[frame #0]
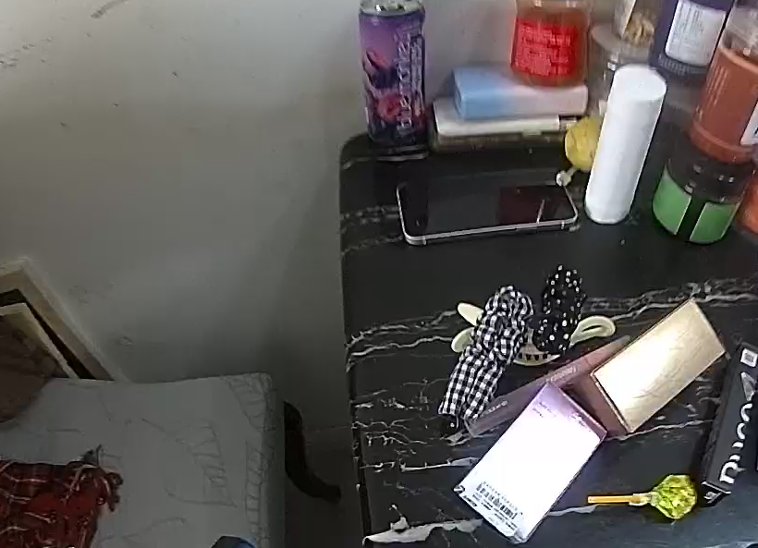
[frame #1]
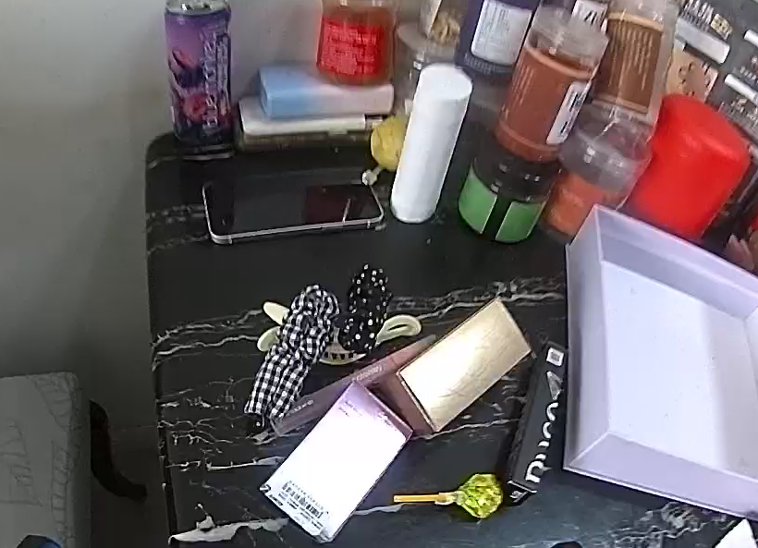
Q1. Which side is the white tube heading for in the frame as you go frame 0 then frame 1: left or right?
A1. left

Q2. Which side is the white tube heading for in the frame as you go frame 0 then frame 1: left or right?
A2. left

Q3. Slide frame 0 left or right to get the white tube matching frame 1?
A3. left

